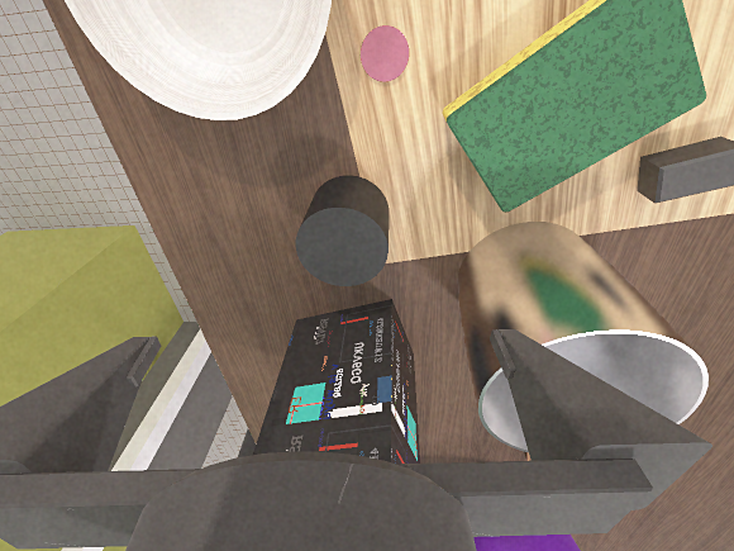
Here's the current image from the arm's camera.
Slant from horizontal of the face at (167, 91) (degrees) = 70 deg
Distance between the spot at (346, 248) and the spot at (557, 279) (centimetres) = 10cm
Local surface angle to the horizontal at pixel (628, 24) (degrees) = 0 deg
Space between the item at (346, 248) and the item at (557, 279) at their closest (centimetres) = 5cm
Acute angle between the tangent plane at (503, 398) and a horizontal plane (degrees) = 89 deg
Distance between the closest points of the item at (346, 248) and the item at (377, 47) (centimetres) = 5cm
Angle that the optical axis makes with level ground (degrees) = 53 deg
